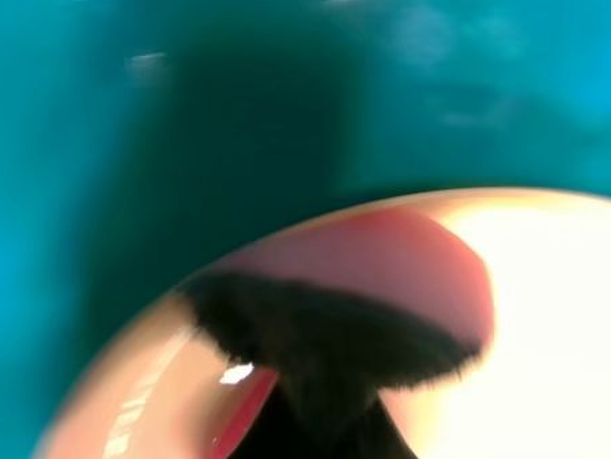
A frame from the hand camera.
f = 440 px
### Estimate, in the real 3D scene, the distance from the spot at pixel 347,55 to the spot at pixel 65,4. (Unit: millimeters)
53mm.

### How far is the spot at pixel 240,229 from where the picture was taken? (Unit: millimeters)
98mm.

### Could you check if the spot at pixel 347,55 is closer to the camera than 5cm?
No.

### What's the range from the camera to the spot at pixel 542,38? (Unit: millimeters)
87mm.

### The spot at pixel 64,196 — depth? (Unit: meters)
0.094m.

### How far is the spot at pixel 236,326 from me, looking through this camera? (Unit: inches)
4.0in.

